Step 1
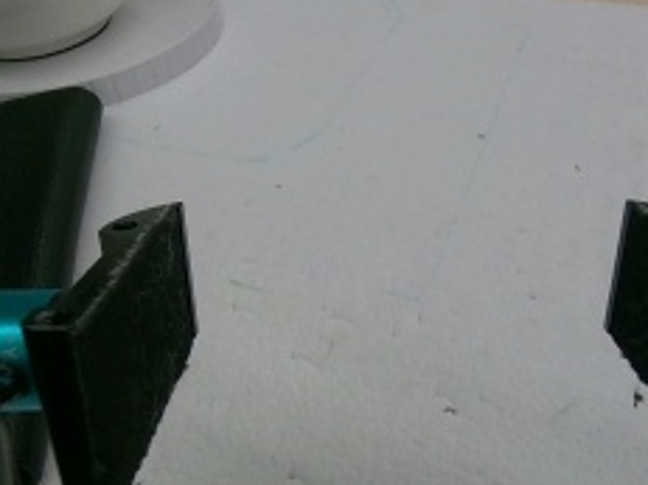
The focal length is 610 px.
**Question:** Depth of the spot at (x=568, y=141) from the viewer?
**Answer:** 0.253 meters

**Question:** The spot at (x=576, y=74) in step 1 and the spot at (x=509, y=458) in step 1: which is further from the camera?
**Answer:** the spot at (x=576, y=74) in step 1

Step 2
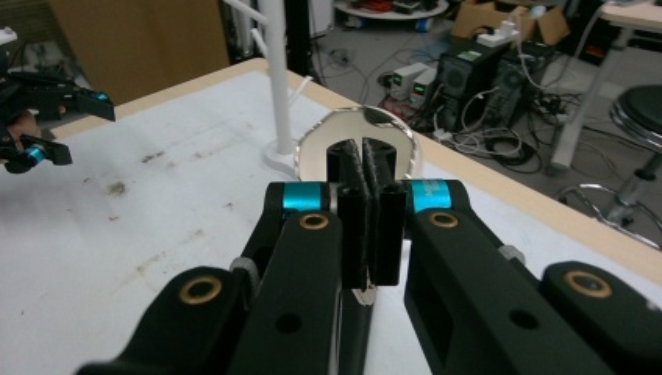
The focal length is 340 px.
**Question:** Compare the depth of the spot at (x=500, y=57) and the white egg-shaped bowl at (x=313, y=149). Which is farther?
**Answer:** the spot at (x=500, y=57)

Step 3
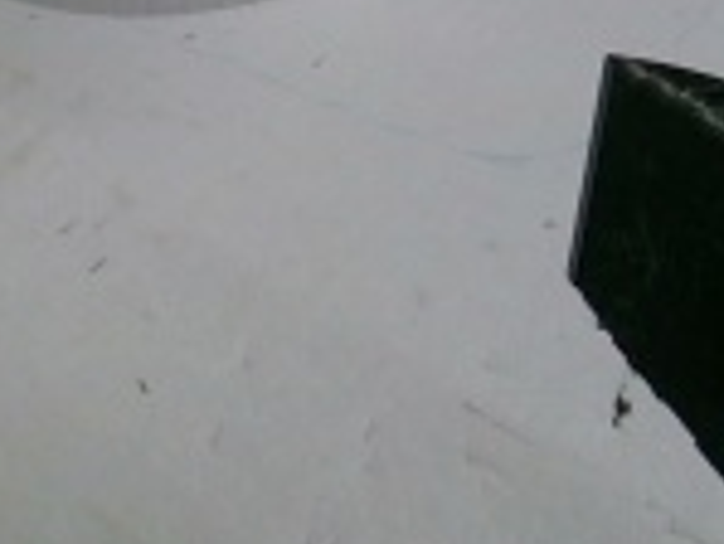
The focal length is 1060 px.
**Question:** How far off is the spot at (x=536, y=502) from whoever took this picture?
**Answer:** 0.197 meters

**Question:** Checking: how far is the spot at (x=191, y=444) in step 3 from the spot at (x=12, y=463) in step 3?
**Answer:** 0.034 meters

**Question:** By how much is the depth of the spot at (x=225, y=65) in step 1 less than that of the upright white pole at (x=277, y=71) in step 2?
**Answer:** 0.068 meters

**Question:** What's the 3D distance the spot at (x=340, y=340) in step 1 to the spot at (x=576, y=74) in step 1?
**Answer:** 0.190 meters

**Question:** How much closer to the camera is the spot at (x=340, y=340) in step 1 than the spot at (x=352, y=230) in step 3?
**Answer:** 0.051 meters

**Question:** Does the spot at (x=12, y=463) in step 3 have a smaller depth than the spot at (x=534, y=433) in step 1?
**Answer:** no

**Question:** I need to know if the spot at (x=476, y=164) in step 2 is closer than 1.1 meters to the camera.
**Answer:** yes

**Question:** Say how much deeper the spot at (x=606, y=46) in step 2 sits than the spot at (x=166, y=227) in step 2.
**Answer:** 1.790 meters

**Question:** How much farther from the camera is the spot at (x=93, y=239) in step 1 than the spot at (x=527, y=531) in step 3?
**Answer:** 0.042 meters

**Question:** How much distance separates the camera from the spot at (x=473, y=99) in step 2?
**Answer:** 1.548 meters

